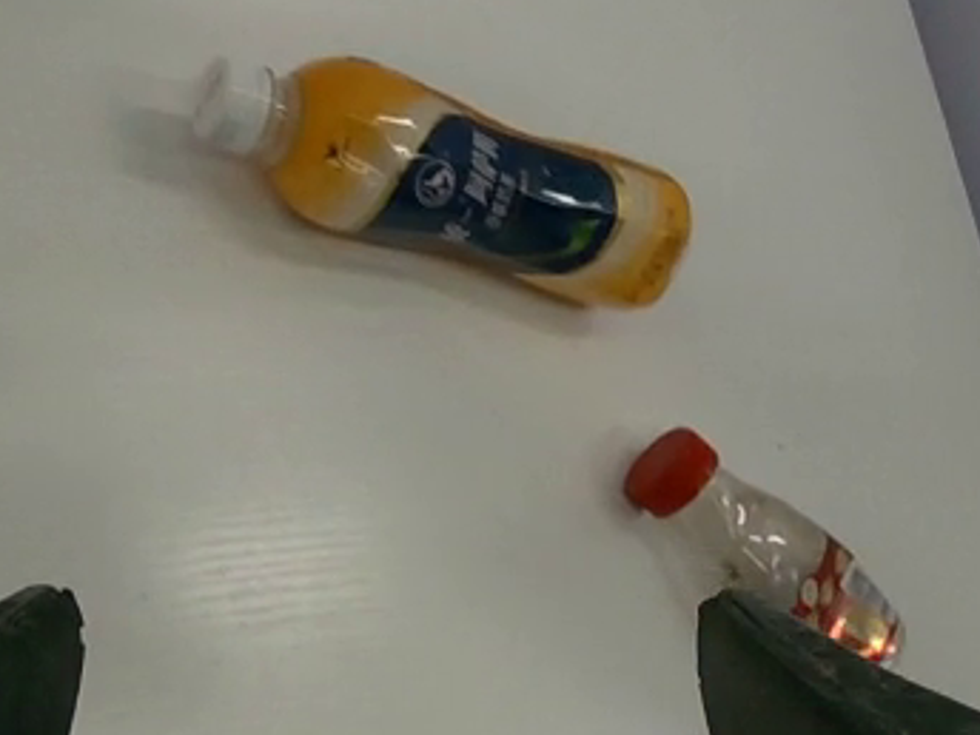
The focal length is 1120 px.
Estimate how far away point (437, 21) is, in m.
0.514
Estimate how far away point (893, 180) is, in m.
0.743
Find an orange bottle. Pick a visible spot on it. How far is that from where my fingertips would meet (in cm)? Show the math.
Where the fingertips would meet: pixel (388, 593), depth ≈ 14.9 cm
Orange bottle: pixel (371, 155), depth ≈ 39.8 cm
Ahead = object depth − fingertip depth = 39.8 − 14.9 = 24.9 cm
Right of the fingertips ≈ -1.6 cm
Down from the fingertips ≈ -12.9 cm
Total distance = √(ahead² + right² + down²) = √(24.9² + (-1.6)² + (-12.9)²) = 28.1 cm
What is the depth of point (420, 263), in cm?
46.8
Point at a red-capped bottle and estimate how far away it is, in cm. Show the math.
Pixel: (762, 548)
Edges: (642, 456), (898, 651)
Size in pixels = √((898 − 642)² + (651 − 456)²) = 322 px
Physical size ≈ 15.1 cm
Distance = focal length × physical size / size in pixels = 1120 × 15.1 / 322 = 52.5 cm
